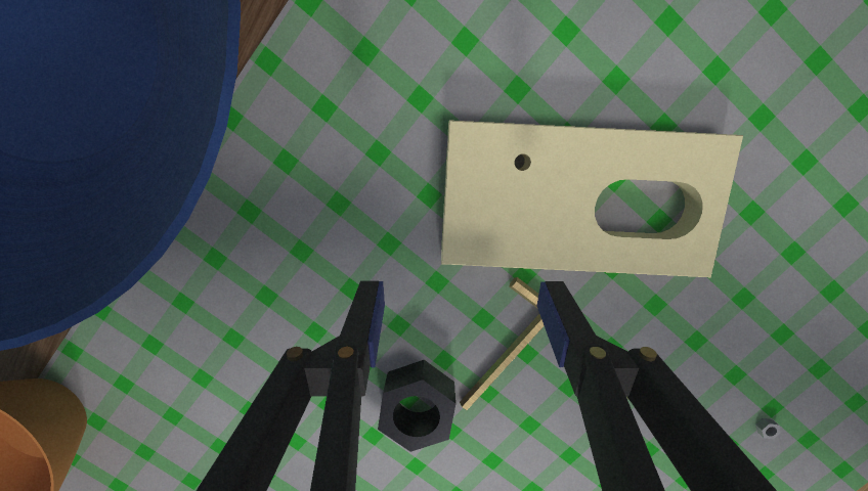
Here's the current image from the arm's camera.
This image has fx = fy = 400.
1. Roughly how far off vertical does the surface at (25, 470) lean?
27 degrees.
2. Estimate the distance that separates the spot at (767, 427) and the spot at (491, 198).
20.9 centimetres.
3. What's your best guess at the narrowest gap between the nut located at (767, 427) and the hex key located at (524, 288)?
14.0 centimetres.
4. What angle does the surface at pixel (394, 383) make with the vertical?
0 degrees.
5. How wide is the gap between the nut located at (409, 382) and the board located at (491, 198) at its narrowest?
6.1 centimetres.
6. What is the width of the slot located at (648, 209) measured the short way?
2.8 centimetres.
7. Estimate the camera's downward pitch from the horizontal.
76 degrees.
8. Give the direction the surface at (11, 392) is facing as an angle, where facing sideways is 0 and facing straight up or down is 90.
24 degrees.
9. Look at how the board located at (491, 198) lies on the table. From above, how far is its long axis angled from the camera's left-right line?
3 degrees.
